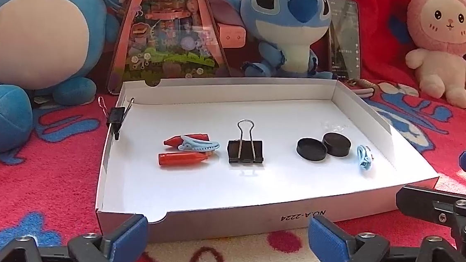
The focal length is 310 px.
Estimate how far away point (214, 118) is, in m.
0.365
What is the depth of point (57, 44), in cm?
31.9
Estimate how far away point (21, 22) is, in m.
0.283
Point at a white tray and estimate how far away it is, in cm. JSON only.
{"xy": [215, 198], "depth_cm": 25.4}
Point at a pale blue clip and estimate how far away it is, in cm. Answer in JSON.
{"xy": [189, 144], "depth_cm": 29.1}
